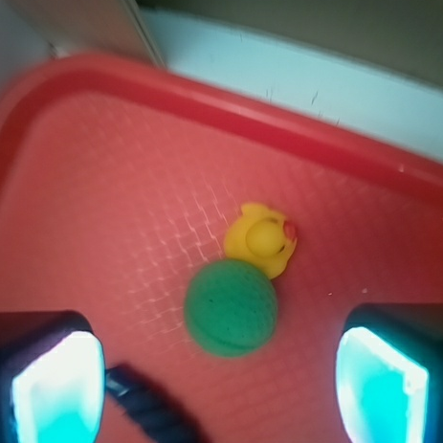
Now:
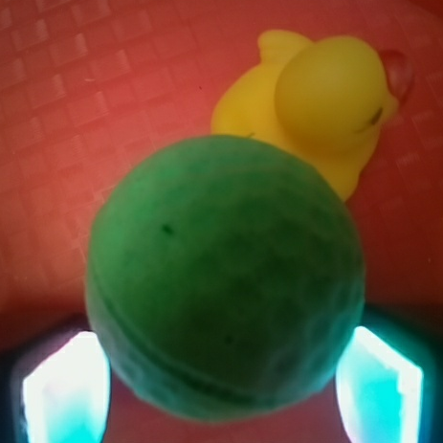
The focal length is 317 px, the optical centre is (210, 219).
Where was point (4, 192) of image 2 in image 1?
[134, 265]
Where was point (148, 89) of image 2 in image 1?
[195, 216]
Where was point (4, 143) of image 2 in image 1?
[132, 243]
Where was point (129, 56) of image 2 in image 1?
[186, 201]
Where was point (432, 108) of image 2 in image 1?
[329, 215]
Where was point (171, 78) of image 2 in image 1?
[205, 211]
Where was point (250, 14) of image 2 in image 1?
[239, 178]
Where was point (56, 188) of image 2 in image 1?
[158, 263]
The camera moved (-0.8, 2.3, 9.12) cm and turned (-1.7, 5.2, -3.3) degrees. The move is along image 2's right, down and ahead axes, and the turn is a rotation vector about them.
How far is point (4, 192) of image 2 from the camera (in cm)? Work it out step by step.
In image 1: (134, 265)
Lens distortion: too large to triangulate
Estimated depth ≈ 7.3 cm
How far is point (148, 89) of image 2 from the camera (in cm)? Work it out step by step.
In image 1: (195, 216)
Lens distortion: small
With the camera's turn undone = (195, 216) rotated by (1.7, -5.2, 3.3) degrees = (166, 205)
Parallax in y = 205 - 89 = 116 px
Pixels from centre = 205 - 219 = -14 px
Depth = (focal length × move down - pixels from centre × move ahead) / parallax = (317 × 2.3 - (-14) × 9.12) / 116 = (729.1 - (-127.68)) / 116 = 856.78 / 116 = 7.4 cm
